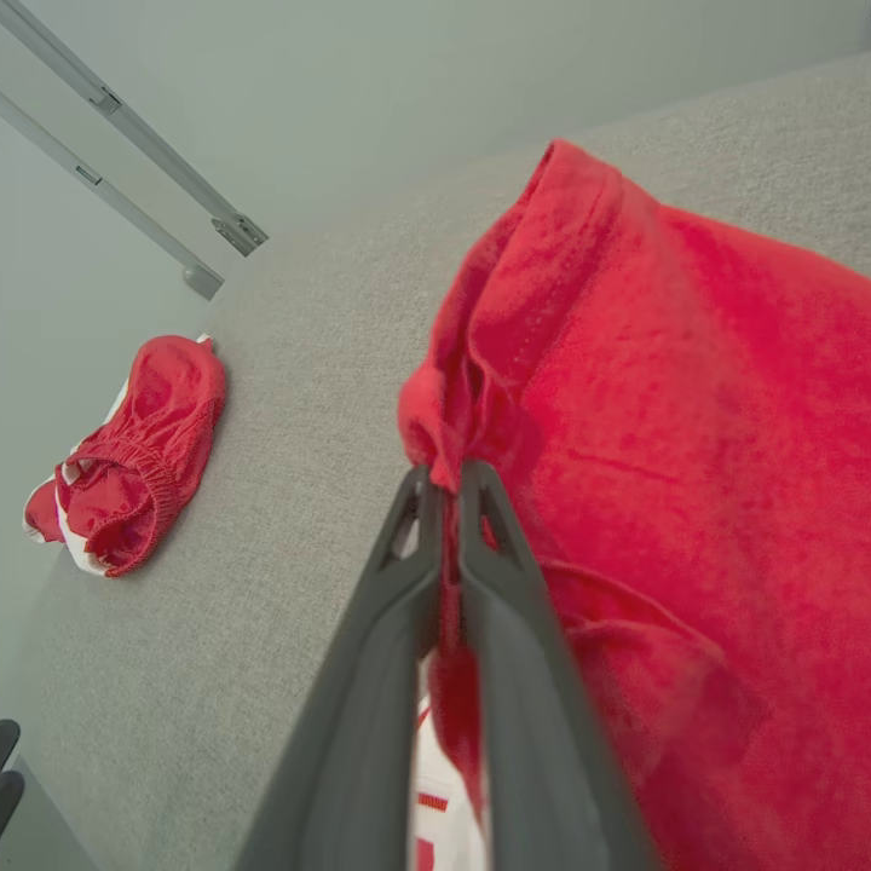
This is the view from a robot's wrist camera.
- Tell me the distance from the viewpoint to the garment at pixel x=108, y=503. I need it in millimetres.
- The camera is 417 millimetres from the garment at pixel x=108, y=503.
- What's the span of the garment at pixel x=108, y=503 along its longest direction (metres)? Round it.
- Roughly 0.17 metres at its longest.
